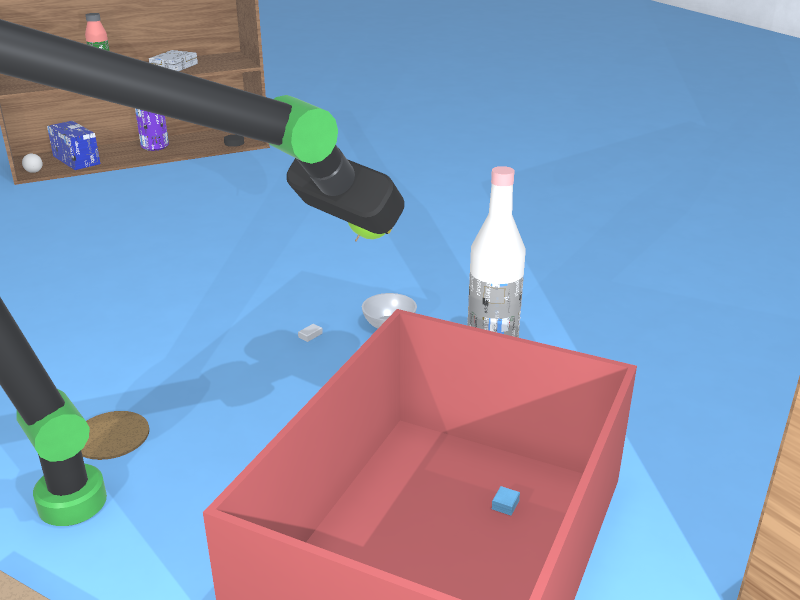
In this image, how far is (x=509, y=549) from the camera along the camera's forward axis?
3.076 feet

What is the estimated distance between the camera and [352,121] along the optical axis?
2289mm

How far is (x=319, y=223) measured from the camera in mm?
1707

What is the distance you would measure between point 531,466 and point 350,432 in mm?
237

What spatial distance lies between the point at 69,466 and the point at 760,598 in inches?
29.09

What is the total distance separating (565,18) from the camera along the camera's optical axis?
3491 millimetres

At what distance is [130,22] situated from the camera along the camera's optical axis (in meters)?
2.00

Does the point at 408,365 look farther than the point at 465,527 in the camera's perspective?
Yes

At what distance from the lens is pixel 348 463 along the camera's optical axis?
1.01 m

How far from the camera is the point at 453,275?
1.51 meters

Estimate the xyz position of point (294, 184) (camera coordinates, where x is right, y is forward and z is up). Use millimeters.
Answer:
(-129, 1035, 141)

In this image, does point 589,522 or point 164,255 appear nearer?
point 589,522

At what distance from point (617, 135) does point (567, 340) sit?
1.04m

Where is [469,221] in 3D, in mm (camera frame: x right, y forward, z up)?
(141, 1716, 159)

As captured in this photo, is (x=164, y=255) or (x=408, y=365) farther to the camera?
(x=164, y=255)

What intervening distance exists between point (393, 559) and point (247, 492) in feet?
0.69

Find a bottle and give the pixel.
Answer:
(497, 263)

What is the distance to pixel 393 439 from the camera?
1.10 m
